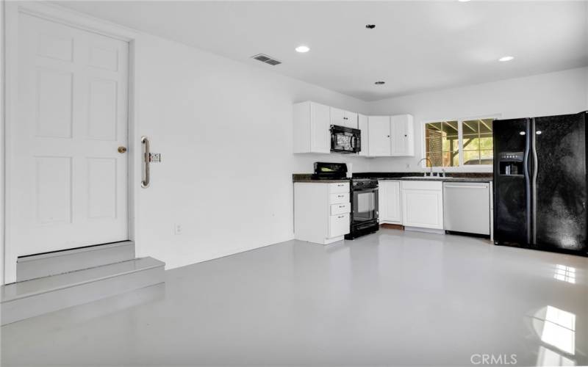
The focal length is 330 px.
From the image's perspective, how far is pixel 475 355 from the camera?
1792mm

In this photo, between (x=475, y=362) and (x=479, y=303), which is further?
(x=479, y=303)

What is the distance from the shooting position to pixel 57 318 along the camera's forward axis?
2.35 m

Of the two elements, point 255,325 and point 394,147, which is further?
point 394,147

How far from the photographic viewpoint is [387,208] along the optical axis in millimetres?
5965

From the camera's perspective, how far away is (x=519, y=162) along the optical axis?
4328 millimetres

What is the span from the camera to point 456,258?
151 inches

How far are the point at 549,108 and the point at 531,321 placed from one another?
13.4 ft

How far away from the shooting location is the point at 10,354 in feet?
6.13

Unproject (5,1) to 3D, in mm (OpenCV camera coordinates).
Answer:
(-2285, -1441, 2598)

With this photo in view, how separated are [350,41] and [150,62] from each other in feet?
7.11

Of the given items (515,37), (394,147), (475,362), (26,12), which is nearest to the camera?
(475,362)

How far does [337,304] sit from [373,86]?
4.16 metres

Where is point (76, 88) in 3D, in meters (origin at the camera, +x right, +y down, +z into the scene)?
(-1.99, -0.87, 3.01)

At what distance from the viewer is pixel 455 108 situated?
5.77m

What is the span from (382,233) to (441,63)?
271 centimetres

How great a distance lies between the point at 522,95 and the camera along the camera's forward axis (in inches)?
202

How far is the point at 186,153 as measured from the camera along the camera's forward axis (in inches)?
145

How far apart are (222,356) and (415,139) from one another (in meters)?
5.48

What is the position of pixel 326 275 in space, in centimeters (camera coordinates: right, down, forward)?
(32, 91, 324)

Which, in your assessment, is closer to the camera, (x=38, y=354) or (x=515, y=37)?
(x=38, y=354)

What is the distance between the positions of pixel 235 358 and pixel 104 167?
2.36 meters

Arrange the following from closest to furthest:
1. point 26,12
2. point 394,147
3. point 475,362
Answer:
point 475,362
point 26,12
point 394,147
